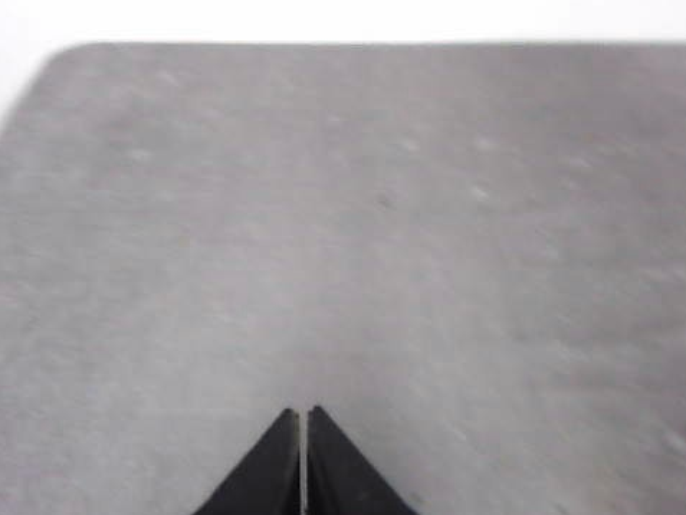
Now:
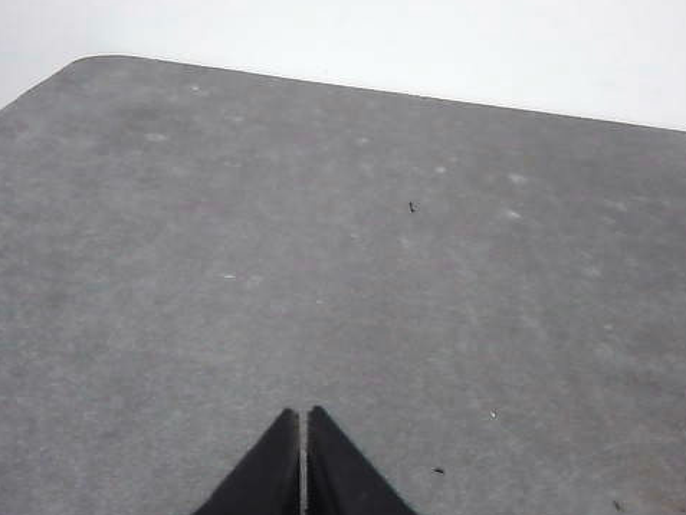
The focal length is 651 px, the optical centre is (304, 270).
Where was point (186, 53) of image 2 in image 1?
[151, 33]
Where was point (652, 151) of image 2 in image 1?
[621, 81]
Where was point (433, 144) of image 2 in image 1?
[404, 112]
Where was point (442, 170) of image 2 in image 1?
[411, 146]
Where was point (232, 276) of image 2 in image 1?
[229, 318]
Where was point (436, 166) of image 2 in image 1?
[405, 141]
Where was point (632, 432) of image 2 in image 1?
[576, 432]
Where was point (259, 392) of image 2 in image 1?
hidden
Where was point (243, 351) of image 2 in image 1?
[248, 401]
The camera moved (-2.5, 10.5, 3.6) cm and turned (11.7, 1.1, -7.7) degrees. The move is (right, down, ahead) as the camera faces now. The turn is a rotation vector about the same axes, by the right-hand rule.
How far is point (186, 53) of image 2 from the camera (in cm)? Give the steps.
Same point in image 1: (151, 33)
Lens distortion: small
With the camera's turn undone = (151, 33) rotated by (-11.7, -1.1, 7.7) degrees = (169, 156)
Parallax in y = 156 − 53 = 103 px
Pixels from centre = 156 − 270 = -114 px
Depth = (focal length × move down − pixels from centre × move ahead) / parallax = (651 × 10.5 − (-114) × 3.6) / 103 = (6835.5 − (-410.4)) / 103 = 7245.9 / 103 = 70.3 cm
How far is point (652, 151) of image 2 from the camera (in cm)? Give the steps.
Same point in image 1: (621, 81)
Lens distortion: small
With the camera's turn undone = (621, 81) rotated by (-11.7, -1.1, 7.7) degrees = (609, 261)
Parallax in y = 261 − 151 = 110 px
Pixels from centre = 261 − 270 = -9 px
Depth = (focal length × move down − pixels from centre × move ahead) / parallax = (651 × 10.5 − (-9) × 3.6) / 110 = (6835.5 − (-32.4)) / 110 = 6867.9 / 110 = 62.4 cm
